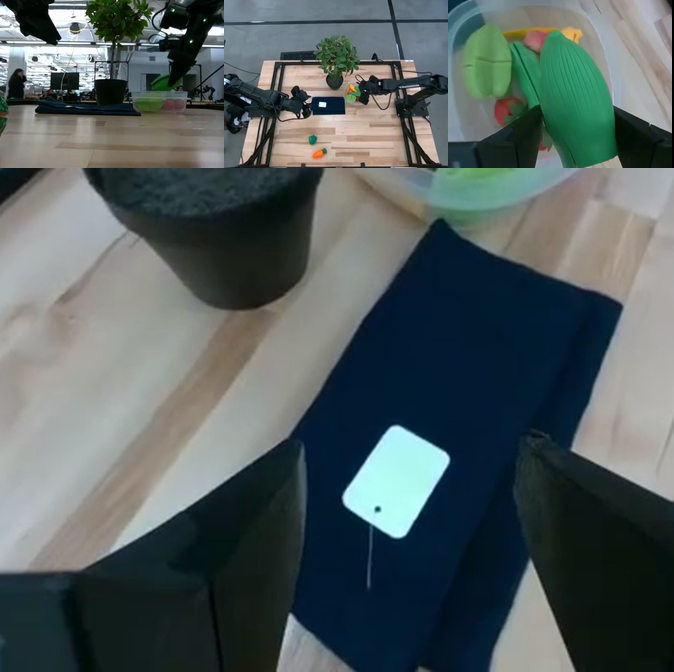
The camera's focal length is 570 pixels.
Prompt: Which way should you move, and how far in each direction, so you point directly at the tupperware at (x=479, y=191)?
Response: right: 62 mm / up: 37 mm

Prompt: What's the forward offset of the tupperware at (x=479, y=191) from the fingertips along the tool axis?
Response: about 247 mm

